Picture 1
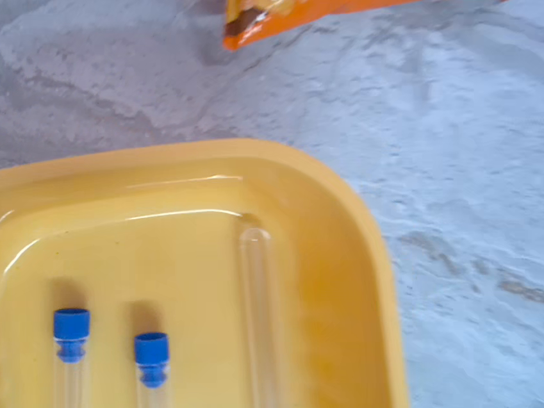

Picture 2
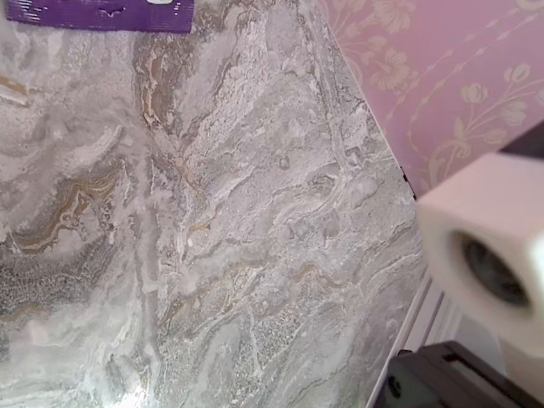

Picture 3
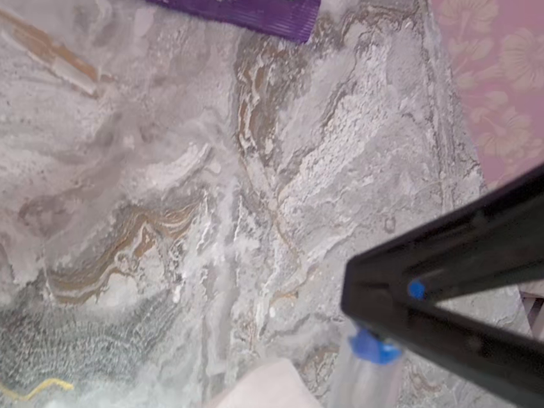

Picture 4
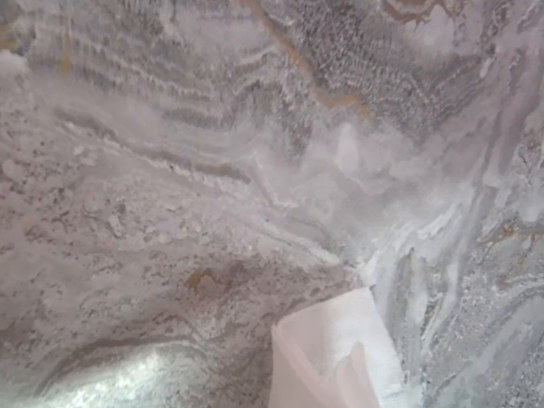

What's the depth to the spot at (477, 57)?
Approx. 19.2 cm

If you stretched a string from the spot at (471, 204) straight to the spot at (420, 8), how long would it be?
Approx. 7.6 cm

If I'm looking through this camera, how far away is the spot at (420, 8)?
Approx. 17.1 cm

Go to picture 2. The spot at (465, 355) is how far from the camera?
Approx. 16.7 cm

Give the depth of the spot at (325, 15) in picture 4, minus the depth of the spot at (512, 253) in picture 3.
2.9 cm

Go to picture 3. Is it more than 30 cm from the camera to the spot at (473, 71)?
Yep

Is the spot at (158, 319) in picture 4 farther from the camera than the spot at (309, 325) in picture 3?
Nope

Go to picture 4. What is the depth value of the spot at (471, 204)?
Approx. 20.0 cm

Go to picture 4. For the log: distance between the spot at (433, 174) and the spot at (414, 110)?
Approx. 2.5 cm

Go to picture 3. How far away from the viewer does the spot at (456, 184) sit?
Approx. 40.3 cm

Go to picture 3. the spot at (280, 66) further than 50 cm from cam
Nope

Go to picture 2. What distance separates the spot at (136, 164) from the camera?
Approx. 28.7 cm

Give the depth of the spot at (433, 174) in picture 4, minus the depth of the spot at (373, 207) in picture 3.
-13.2 cm

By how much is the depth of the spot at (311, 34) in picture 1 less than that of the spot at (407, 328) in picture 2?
28.4 cm

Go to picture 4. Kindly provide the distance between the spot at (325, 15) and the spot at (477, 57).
Approx. 7.4 cm

